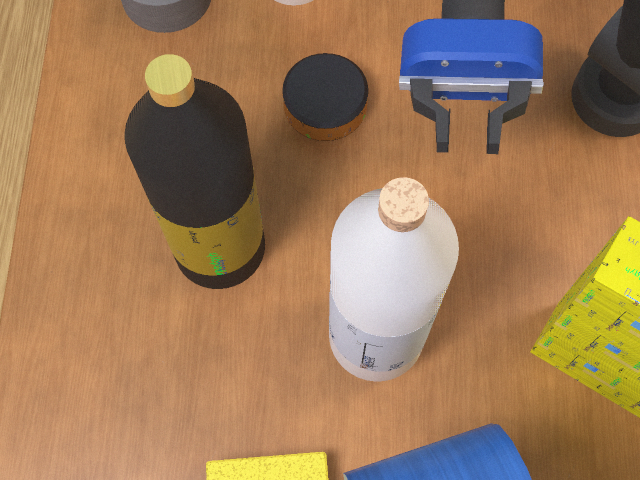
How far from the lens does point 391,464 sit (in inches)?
21.87

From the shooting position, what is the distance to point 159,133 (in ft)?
2.030

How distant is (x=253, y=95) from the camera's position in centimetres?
93.8

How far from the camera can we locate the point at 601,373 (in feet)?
2.564

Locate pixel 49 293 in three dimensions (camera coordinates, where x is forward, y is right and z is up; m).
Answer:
(0.862, -0.255, -0.050)

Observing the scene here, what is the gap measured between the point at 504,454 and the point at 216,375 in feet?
1.167

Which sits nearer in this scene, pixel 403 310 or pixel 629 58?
pixel 403 310

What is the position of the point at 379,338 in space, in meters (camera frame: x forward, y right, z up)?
(0.692, 0.045, -0.075)

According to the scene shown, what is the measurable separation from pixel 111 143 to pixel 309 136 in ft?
0.653

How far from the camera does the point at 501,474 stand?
53.2cm

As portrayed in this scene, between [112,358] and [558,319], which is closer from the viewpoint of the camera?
[558,319]

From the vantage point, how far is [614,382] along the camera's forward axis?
78.1 cm

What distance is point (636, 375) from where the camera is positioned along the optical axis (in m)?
0.741

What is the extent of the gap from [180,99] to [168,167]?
61 millimetres

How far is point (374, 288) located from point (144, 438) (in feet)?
1.039

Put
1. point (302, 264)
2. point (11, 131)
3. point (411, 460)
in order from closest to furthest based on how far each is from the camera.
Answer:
point (411, 460), point (302, 264), point (11, 131)

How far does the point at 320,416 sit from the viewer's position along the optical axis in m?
0.819
